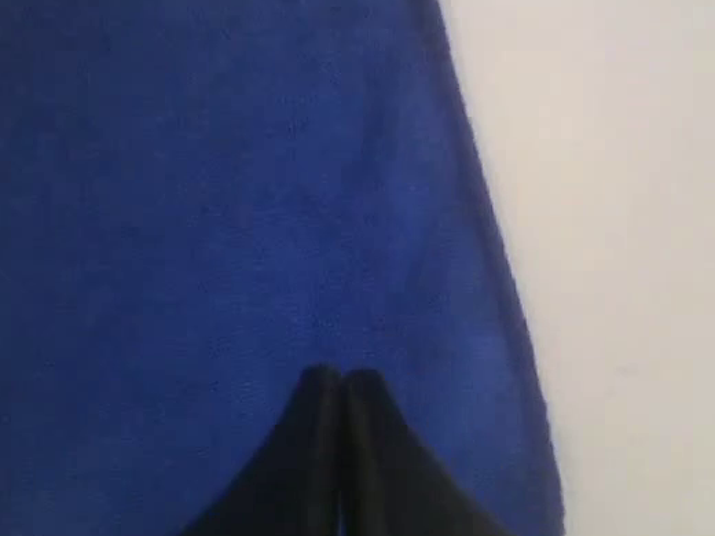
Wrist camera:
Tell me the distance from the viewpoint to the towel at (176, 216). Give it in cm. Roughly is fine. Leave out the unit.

16

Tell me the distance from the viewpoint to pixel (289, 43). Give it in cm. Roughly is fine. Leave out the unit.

16

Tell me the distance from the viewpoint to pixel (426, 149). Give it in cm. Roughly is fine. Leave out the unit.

16

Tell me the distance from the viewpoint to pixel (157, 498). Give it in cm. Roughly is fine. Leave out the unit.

16

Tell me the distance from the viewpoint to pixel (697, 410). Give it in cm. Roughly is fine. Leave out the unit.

17

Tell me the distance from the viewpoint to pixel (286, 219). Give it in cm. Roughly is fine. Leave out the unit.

16

